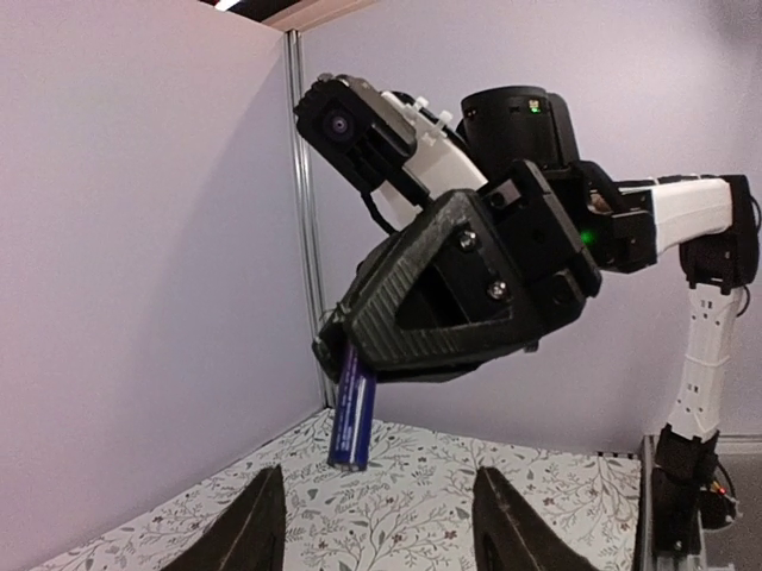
Prompt: how far left or right do the fingers have to go to be in line with the battery at [353, 421]
Response: 0.007 metres to the left

Prompt: How far must I push the gripper forward so the fingertips line up with the battery at [353, 421]?
Response: 0.011 metres

